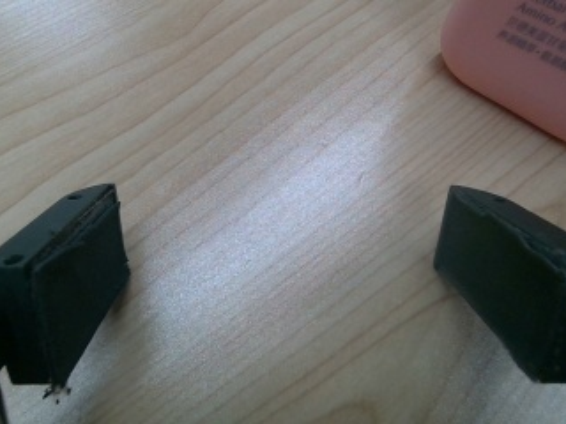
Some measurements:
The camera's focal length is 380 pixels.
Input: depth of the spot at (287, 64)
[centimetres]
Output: 13.0 cm
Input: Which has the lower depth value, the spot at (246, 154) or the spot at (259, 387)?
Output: The spot at (259, 387)
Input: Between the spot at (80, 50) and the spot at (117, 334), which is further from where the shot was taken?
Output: The spot at (80, 50)
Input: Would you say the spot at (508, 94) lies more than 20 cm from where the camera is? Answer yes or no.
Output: No
